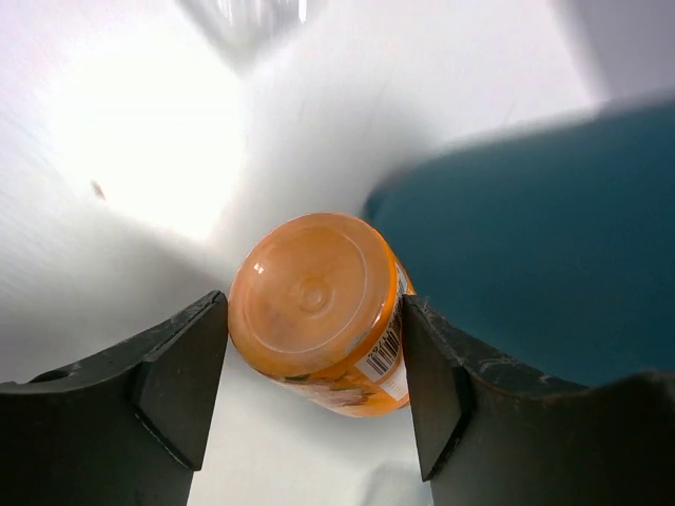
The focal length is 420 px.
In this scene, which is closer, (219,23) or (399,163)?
(219,23)

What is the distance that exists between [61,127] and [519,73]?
0.438 meters

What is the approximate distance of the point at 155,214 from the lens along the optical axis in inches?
10.34

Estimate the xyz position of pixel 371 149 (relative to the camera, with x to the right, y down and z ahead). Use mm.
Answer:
(36, -91, 350)

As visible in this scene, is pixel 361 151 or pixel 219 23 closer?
pixel 219 23

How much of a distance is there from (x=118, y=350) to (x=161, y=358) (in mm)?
11

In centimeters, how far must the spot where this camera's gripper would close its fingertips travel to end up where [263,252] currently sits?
2.7

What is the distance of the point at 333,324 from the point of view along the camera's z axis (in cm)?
13.1

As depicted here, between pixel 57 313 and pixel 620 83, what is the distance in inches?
25.97

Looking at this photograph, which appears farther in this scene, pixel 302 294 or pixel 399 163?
pixel 399 163

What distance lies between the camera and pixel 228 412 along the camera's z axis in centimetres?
30.3

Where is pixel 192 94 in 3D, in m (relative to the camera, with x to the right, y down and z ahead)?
(-0.089, -0.106, 0.267)

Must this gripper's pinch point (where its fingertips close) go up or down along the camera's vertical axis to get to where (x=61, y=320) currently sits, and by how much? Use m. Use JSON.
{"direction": "down", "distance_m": 0.021}

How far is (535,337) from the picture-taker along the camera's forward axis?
0.199 m

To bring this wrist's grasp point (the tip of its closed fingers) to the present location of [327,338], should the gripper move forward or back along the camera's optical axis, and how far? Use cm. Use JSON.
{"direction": "back", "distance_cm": 2.0}

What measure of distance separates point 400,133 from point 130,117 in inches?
8.59

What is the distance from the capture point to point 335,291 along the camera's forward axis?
0.137 meters

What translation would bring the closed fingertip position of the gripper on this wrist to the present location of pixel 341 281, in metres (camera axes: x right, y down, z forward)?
(0.009, -0.008, -0.011)

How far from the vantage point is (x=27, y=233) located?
0.227 metres

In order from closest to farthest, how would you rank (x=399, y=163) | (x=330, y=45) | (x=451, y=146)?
1. (x=330, y=45)
2. (x=399, y=163)
3. (x=451, y=146)

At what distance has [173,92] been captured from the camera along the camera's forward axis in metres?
0.261

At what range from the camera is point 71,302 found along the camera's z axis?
24.2 centimetres

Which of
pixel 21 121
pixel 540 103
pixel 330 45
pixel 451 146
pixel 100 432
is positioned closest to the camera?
pixel 100 432

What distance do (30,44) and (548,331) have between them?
30.4 centimetres

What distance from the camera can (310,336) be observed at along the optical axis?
0.132 m

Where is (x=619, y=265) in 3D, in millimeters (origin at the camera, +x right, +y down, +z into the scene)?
(120, 3, 170)

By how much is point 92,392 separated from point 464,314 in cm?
20.6
